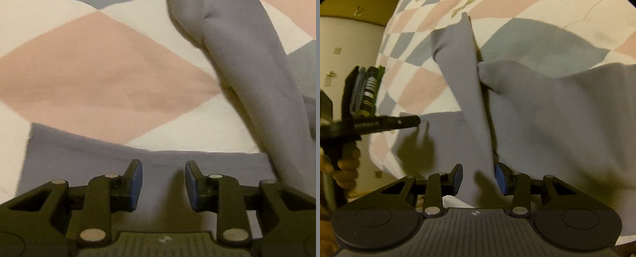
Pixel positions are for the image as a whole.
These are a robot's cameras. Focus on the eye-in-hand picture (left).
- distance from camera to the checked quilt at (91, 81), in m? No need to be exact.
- 0.20m
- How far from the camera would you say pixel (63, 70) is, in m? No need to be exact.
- 0.20m
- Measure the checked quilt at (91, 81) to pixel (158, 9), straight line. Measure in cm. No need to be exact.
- 10cm
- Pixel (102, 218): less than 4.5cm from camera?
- Nope
